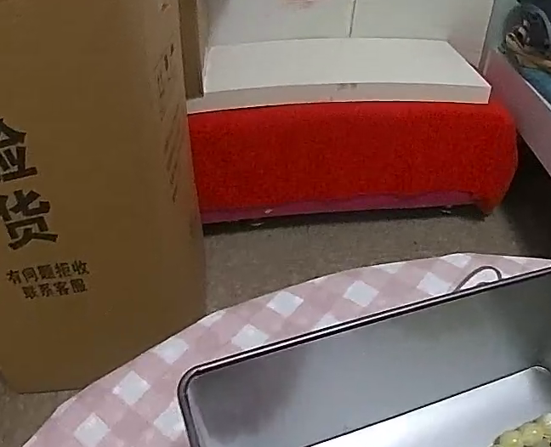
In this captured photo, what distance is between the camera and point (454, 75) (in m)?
1.179

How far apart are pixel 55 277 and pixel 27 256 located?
0.212ft

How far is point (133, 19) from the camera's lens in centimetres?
60.3

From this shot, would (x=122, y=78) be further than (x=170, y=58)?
No

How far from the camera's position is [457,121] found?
114.0 centimetres

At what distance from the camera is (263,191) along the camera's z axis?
1.234 m

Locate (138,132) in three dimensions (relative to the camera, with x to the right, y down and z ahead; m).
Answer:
(-0.189, -0.130, 0.700)

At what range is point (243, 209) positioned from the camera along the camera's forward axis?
4.138ft

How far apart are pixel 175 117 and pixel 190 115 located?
0.248 m

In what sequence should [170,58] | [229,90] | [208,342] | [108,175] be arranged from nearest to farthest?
[208,342] → [108,175] → [170,58] → [229,90]

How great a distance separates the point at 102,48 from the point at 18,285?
44.2cm

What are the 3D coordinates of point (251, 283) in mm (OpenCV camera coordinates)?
(-57, 138, 1227)

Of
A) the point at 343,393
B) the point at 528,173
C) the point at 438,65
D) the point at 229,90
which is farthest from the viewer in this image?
the point at 528,173

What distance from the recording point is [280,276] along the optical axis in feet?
4.064

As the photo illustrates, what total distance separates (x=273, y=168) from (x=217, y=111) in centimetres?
18.4

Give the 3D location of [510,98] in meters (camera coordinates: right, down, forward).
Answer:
(0.585, -0.353, 1.257)

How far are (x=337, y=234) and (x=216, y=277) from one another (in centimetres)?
32.4

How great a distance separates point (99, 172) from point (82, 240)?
0.424 feet

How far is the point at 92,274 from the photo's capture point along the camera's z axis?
843mm

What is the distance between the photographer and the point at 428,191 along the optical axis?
50.08 inches

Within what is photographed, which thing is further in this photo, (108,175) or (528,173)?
(528,173)

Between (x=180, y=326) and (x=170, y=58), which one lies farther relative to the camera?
(x=180, y=326)

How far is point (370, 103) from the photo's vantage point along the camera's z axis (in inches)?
44.87
